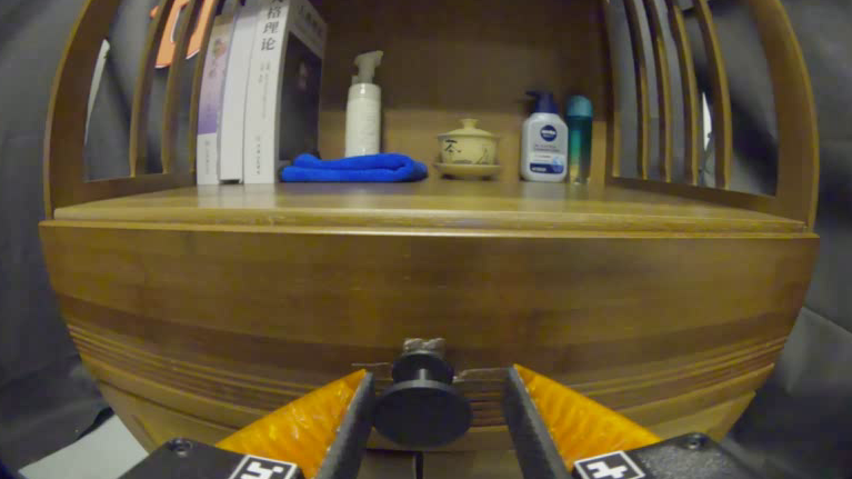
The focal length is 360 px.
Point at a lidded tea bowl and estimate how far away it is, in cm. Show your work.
Location: (469, 148)
Endpoints: (439, 149), (497, 149)
Span in the image = 497 - 439 = 58 px
Physical span ≈ 6.8 cm
Depth = focal length * physical span / span in the image = 360 * 6.8 / 58 = 42.2 cm
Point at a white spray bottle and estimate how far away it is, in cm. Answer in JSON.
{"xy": [363, 108], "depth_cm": 41.8}
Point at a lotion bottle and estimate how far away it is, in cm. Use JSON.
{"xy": [542, 140], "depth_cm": 43.8}
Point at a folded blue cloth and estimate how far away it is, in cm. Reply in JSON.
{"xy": [353, 168], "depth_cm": 34.2}
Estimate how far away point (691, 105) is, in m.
0.268
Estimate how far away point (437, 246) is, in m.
0.134
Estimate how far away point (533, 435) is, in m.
0.091
